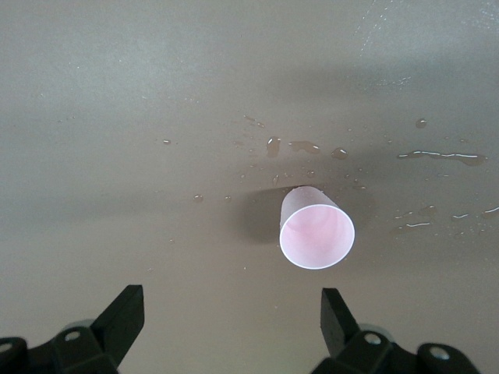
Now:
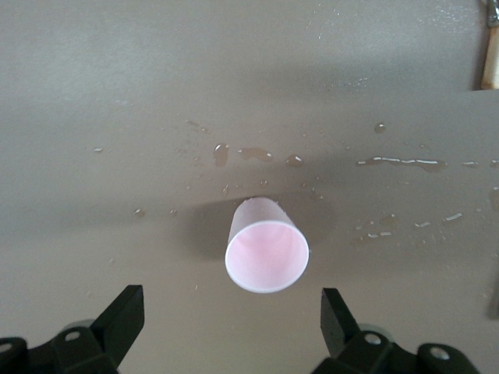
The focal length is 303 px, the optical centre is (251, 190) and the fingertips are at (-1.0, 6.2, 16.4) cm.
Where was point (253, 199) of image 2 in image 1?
[301, 188]
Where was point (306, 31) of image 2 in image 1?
[354, 35]
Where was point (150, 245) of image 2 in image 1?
[206, 227]
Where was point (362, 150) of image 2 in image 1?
[404, 144]
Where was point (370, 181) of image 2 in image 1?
[410, 174]
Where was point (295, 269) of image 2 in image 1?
[339, 251]
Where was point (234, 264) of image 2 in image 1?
[285, 243]
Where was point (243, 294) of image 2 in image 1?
[290, 274]
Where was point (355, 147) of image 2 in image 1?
[396, 141]
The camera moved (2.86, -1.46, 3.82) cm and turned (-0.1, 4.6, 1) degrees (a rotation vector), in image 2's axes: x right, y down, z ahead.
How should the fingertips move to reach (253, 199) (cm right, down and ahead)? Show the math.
Same point in image 1: (301, 188)
Lens distortion: small
Without the rotation = (301, 188) rotated by (0.1, -4.6, -1) degrees = (276, 187)
Parallax in x = 276 - 253 = 23 px
Pixels from centre = 276 - 251 = 25 px
Depth = (focal length * move right - pixels from centre * move ahead) / parallax = (303 * 2.86 - 25 * 3.82) / 23 = (866.58 - 95.5) / 23 = 771.08 / 23 = 33.5 cm
Right of the camera: about 0.1 cm
Down from the camera: about 1.1 cm
Offset = (right, down, depth) - fingertips = (0.1, 1.1, 33.5) - (-1.0, 6.2, 16.4) = (1.1, -5.1, 17.1) cm
Is that point where the fingertips would close? no
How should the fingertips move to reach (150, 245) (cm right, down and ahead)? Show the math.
Same point in image 1: (206, 227)
Lens distortion: small
Without the rotation = (206, 227) rotated by (0.1, -4.6, -1) degrees = (181, 228)
Parallax in x = 181 - 150 = 31 px
Pixels from centre = 181 - 251 = -70 px
Depth = (focal length * move right - pixels from centre * move ahead) / parallax = (303 * 2.86 - (-70) * 3.82) / 31 = (866.58 - (-267.4)) / 31 = 1133.98 / 31 = 36.6 cm
Right of the camera = (x - centre x) * depth / focal length = (150 - 251) * 36.6 / 303 = -12.2 cm
Down from the camera = (y - centre y) * depth / focal length = (245 - 190) * 36.6 / 303 = 6.6 cm
Offset = (right, down, depth) - fingertips = (-12.2, 6.6, 36.6) - (-1.0, 6.2, 16.4) = (-11.2, 0.4, 20.2) cm
Is that point where the fingertips would close? no
